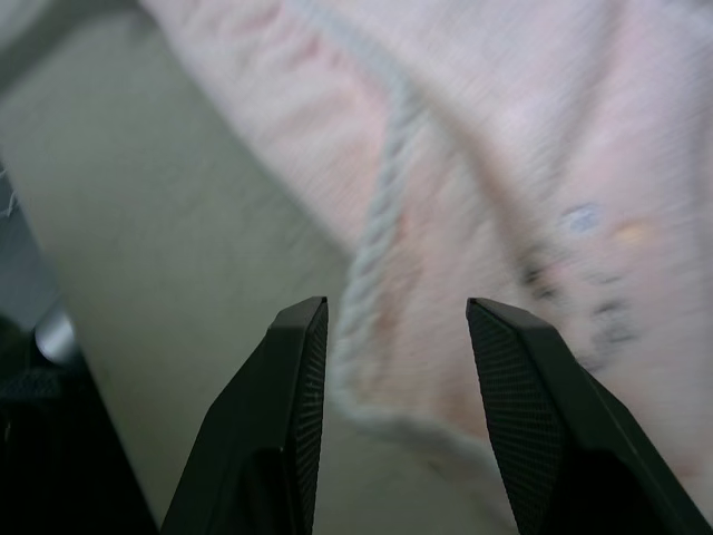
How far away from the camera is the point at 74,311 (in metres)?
0.21

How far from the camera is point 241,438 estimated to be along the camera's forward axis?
6.0 cm

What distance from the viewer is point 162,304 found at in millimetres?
188

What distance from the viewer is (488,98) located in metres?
0.16

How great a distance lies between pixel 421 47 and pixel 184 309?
0.14m

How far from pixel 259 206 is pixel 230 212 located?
0.01m

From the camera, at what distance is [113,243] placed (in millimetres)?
210

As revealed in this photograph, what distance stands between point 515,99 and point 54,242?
0.23 metres

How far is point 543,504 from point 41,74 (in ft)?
1.19

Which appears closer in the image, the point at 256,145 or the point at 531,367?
the point at 531,367

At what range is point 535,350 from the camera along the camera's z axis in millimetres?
72

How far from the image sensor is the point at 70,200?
0.765 ft

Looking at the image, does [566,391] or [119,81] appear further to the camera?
[119,81]

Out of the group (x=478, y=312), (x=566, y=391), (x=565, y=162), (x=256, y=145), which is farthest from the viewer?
(x=256, y=145)

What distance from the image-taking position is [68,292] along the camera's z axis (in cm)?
21.4

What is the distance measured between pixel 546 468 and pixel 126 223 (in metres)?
0.21

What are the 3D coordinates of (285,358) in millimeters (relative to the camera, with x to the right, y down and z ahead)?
(-11, 15, 71)

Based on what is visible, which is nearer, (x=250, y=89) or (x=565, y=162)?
(x=565, y=162)

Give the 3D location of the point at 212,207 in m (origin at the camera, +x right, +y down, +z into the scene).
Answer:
(-0.062, -0.026, 0.194)

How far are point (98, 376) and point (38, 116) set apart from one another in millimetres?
184

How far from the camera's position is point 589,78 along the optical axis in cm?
15.0

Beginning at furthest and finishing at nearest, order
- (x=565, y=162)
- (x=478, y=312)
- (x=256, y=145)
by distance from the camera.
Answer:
1. (x=256, y=145)
2. (x=565, y=162)
3. (x=478, y=312)

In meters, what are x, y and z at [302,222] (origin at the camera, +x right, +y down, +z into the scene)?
(-0.019, -0.017, 0.172)
